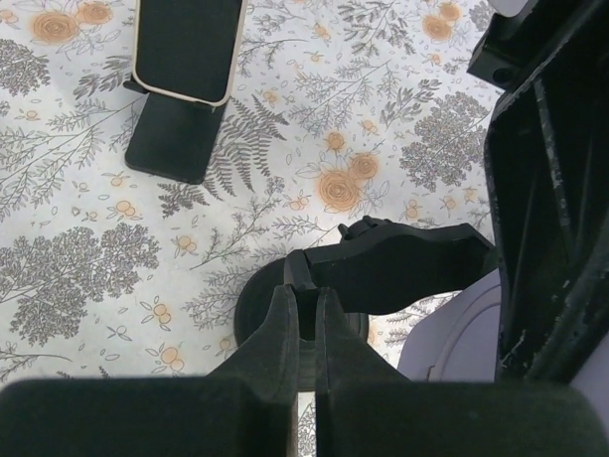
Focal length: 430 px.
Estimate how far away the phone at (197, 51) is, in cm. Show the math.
Real size ≈ 7.6 cm
Endpoints: (135, 47), (237, 54)
Size in the image = √((237 - 135)² + (54 - 47)²) = 102 px
Depth = focal length × real size / size in the image = 430 × 7.6 / 102 = 32.0 cm
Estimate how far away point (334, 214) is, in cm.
40.9
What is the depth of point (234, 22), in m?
0.308
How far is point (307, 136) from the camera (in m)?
0.432
